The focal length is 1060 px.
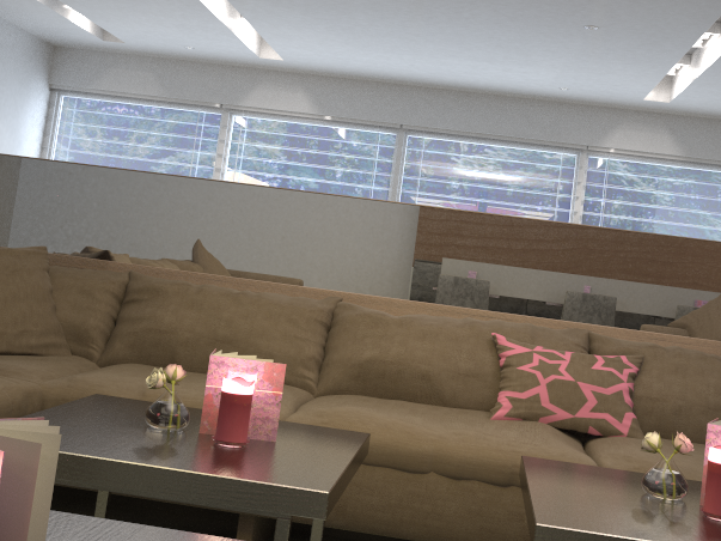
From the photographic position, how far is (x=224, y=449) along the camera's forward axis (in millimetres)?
2076

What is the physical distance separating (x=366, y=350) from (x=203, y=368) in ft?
1.63

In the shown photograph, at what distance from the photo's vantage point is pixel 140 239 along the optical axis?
144 inches

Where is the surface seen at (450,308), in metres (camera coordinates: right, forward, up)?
(0.30, 3.54, -0.12)

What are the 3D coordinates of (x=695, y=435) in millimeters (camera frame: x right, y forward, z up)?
(966, 3091, -471)

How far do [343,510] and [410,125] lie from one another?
25.0 feet

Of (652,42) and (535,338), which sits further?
(652,42)

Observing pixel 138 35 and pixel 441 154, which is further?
pixel 441 154

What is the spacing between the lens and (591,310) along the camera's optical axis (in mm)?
3488

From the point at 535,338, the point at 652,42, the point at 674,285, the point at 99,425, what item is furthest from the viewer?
the point at 652,42

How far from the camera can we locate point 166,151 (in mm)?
10471

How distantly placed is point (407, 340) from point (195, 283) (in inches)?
32.9

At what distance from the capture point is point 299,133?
10.3 meters

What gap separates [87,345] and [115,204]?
0.58 meters

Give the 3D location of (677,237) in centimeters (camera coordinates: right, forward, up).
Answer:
(104, 346, 11)

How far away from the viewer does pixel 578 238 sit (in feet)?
11.5

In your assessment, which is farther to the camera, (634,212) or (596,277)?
(634,212)

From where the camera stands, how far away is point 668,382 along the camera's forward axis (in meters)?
3.13

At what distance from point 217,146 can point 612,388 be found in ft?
25.5

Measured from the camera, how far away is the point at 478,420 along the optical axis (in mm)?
3017

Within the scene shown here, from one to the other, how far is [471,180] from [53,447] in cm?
908

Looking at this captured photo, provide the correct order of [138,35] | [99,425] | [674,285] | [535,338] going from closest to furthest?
[99,425] → [535,338] → [674,285] → [138,35]

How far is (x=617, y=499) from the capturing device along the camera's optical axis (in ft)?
6.78
